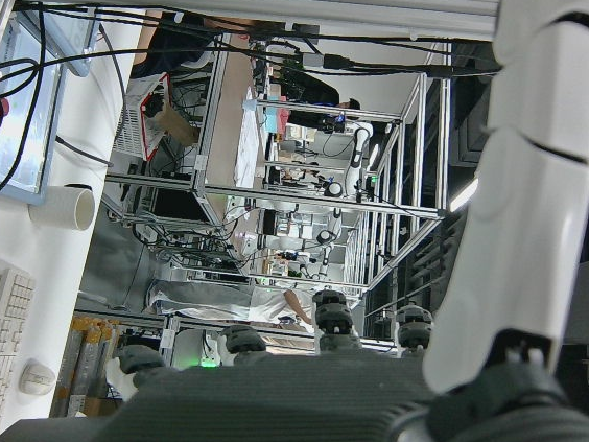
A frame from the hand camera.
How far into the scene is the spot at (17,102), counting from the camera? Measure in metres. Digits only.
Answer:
0.791
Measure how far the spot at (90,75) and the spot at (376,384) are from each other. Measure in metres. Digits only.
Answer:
1.133
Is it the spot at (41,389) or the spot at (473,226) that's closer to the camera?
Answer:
spot at (473,226)
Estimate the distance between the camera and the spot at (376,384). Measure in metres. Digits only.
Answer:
0.163
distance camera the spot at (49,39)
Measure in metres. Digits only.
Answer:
0.788
